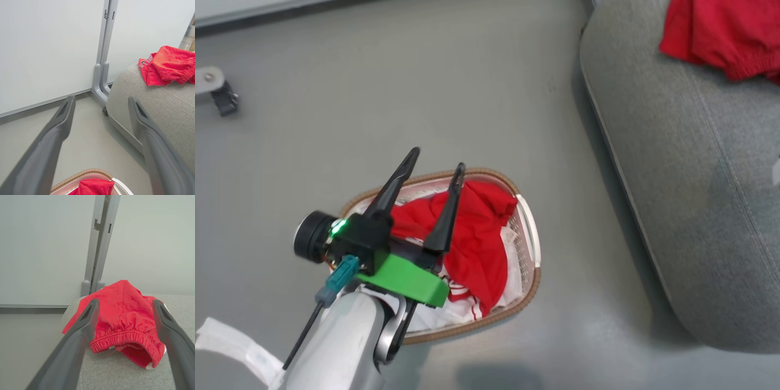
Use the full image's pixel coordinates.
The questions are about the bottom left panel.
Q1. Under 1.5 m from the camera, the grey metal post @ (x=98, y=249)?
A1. Yes.

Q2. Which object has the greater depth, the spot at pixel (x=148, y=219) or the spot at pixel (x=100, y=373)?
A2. The spot at pixel (x=148, y=219).

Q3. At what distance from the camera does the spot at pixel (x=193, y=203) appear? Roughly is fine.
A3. 0.49 m.

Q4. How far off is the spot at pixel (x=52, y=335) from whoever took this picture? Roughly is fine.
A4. 0.65 m.

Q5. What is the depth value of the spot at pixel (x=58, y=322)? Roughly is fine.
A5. 0.72 m.

